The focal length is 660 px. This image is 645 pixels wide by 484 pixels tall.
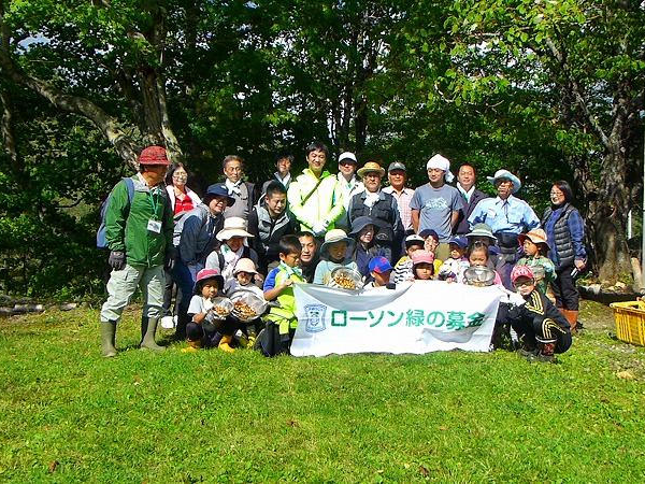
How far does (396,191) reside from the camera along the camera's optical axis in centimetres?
868

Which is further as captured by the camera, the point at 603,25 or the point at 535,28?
the point at 603,25

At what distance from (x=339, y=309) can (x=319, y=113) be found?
8936 millimetres

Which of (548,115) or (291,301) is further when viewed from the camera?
(548,115)

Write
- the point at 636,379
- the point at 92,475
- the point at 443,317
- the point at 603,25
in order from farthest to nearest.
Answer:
1. the point at 603,25
2. the point at 443,317
3. the point at 636,379
4. the point at 92,475

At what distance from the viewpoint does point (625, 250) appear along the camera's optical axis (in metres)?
13.7

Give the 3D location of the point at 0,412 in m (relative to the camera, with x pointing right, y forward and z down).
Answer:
(-2.31, 4.80, 1.22)

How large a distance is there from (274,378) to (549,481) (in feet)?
8.49

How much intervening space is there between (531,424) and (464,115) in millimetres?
10925

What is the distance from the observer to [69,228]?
622 inches

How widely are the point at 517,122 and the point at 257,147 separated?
575cm

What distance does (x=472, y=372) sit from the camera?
5803mm

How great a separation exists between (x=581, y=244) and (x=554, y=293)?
0.69 m

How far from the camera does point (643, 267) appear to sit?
8531 millimetres

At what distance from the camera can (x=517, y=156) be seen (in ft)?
52.6

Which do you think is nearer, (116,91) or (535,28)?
(535,28)

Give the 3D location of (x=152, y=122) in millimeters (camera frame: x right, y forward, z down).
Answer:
(-3364, 13159, -2369)

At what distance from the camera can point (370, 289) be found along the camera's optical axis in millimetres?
6815

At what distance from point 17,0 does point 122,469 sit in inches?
324

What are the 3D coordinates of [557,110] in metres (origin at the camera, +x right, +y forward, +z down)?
(4.96, 13.87, -2.78)

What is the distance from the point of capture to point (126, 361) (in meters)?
6.24

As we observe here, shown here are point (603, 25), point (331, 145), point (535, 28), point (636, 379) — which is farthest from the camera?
point (331, 145)

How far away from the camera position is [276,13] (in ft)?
43.2
